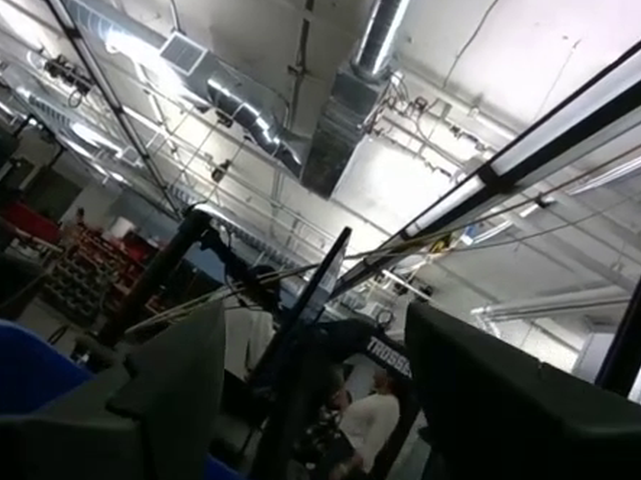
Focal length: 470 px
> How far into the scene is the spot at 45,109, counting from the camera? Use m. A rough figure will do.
5.4
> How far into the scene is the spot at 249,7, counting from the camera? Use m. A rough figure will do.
3.2
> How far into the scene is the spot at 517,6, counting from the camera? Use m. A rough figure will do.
2.3
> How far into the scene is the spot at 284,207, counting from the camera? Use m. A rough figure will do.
5.8
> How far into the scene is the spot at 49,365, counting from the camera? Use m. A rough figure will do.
0.5
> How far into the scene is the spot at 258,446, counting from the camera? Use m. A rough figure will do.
0.7
